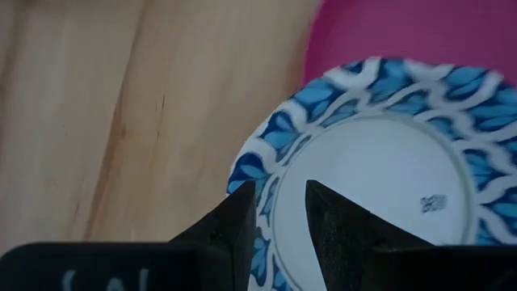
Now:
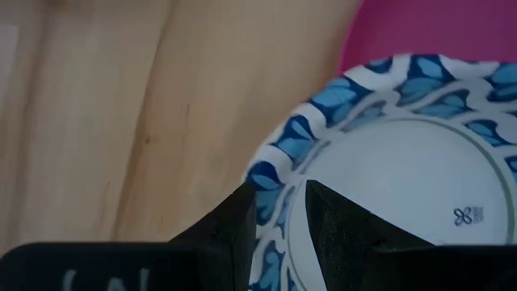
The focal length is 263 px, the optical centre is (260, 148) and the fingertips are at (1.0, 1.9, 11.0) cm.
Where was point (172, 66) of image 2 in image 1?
[147, 65]
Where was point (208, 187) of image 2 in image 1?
[183, 177]
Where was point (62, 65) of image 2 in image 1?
[35, 62]
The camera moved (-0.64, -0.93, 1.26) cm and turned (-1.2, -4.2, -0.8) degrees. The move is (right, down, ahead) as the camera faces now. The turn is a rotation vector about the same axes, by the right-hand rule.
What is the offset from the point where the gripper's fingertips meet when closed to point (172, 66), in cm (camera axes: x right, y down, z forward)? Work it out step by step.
Same point in image 1: (147, 65)
Lens distortion: small
Without the rotation = (147, 65) rotated by (1.2, 4.2, 0.8) degrees = (170, 60)
Parallax in y = 60 − 66 = -6 px, too small to triangulate
Estimated depth ≈ 17.7 cm
Right of the camera = (x − centre x) × depth ÷ focal length = (172 − 260) × 17.7 ÷ 263 = -5.9 cm
Down from the camera = (y − centre y) × depth ÷ focal length = (66 − 148) × 17.7 ÷ 263 = -5.5 cm
From the fingertips = (right, down, depth) − fingertips = (-5.9, -5.5, 17.7) − (1.0, 1.9, 11.0) = (-6.9, -7.4, 6.7) cm
Is that point where the fingertips would close? no
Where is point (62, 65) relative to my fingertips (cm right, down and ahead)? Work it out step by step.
Same point in image 1: (35, 62)
Lens distortion: small
Without the rotation = (35, 62) rotated by (1.2, 4.2, 0.8) degrees = (66, 58)
Parallax in y = 58 − 65 = -7 px, too small to triangulate
Estimated depth ≈ 17.6 cm
Right of the camera ≈ -13.4 cm
Down from the camera ≈ -5.7 cm
From the fingertips = (right, down, depth) − fingertips = (-13.4, -5.7, 17.6) − (1.0, 1.9, 11.0) = (-14.4, -7.6, 6.6) cm
Is that point where the fingertips would close? no
